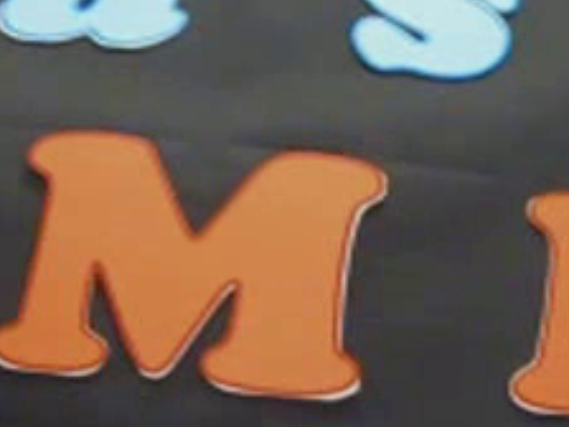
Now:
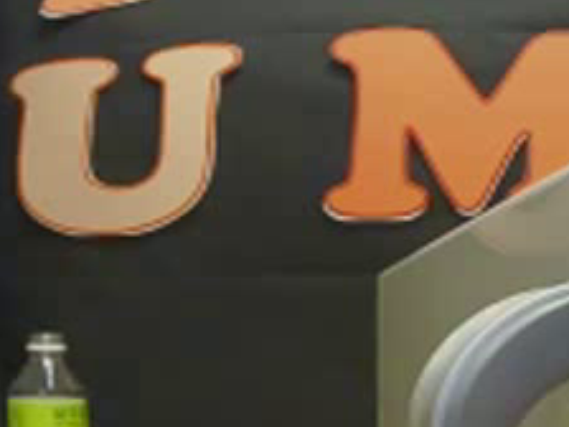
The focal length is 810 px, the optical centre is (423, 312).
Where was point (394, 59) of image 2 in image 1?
[97, 173]
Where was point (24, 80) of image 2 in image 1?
out of view
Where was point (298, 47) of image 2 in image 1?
out of view
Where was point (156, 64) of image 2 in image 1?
out of view
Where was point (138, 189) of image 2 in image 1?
out of view
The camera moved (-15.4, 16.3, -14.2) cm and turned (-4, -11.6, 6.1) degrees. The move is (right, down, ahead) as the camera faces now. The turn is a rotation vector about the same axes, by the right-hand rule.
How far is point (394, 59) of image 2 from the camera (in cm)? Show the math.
Same point in image 1: (97, 173)
Lens distortion: too large to triangulate
Depth ≈ 97.4 cm
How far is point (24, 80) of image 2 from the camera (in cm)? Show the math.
Same point in image 1: out of view, so can't triangulate
Depth ≈ 102.6 cm
